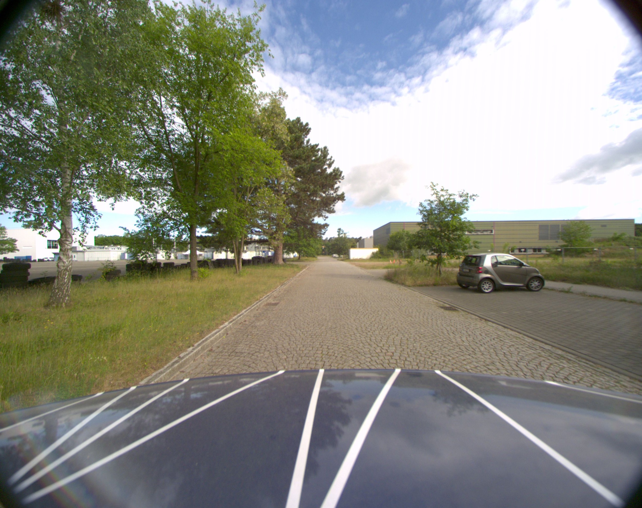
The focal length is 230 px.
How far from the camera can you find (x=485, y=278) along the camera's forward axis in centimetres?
882

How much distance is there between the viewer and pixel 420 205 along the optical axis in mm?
12783

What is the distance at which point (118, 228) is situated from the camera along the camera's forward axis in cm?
1155

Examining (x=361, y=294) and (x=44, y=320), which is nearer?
(x=44, y=320)

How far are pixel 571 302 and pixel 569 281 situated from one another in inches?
181

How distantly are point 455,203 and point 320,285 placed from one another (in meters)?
8.49

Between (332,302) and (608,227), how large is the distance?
97.0 metres

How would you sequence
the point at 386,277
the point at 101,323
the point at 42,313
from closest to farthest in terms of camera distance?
the point at 101,323, the point at 42,313, the point at 386,277

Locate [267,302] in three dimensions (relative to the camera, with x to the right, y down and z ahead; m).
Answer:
(-1.96, 1.63, 8.05)

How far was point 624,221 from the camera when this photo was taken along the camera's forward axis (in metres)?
62.5

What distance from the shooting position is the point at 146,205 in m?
11.1

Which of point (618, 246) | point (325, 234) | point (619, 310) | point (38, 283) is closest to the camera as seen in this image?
point (619, 310)

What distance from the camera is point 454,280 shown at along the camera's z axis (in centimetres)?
1143

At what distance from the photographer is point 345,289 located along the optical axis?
1072cm

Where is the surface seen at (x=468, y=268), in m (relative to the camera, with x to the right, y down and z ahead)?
(6.08, 0.51, 9.35)

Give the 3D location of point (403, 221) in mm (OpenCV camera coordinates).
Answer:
(22837, -9835, 63644)

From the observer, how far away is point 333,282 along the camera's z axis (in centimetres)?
1323

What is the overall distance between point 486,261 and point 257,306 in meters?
8.78

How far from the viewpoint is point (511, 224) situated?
6311 centimetres

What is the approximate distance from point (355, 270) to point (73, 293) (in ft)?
62.1

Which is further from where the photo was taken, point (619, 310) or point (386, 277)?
point (386, 277)

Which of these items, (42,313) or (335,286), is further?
(335,286)

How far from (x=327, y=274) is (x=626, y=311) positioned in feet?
46.6
